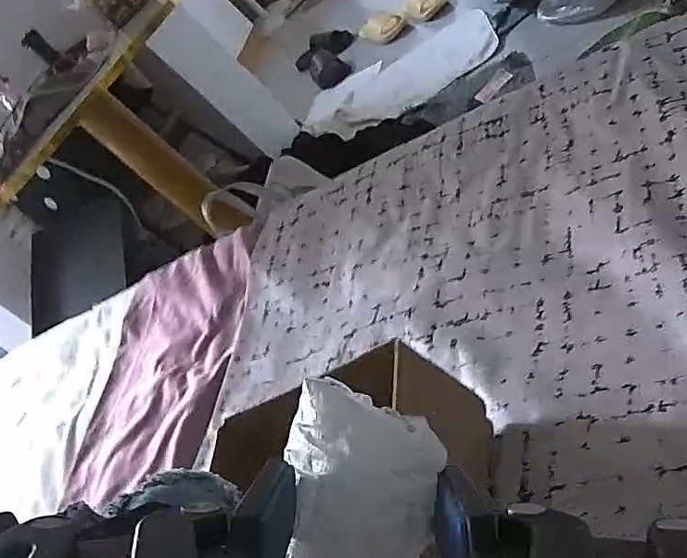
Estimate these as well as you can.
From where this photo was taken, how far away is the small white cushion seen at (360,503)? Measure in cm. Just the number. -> 12.7
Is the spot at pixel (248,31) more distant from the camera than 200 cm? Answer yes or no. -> Yes
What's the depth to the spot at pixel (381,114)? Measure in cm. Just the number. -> 177.5
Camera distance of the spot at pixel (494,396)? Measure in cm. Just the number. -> 42.1
